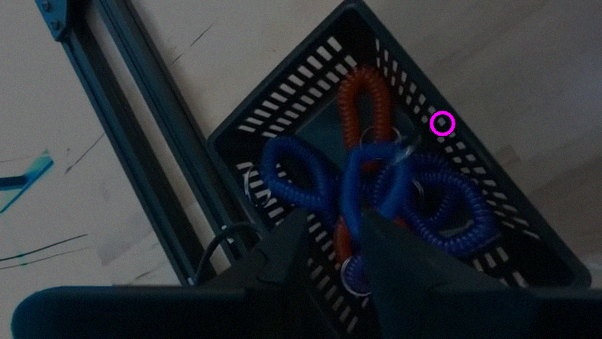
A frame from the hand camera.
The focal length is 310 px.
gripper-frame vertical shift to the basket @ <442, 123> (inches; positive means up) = 1.1
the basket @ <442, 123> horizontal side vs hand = right
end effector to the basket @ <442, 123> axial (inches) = 1.7
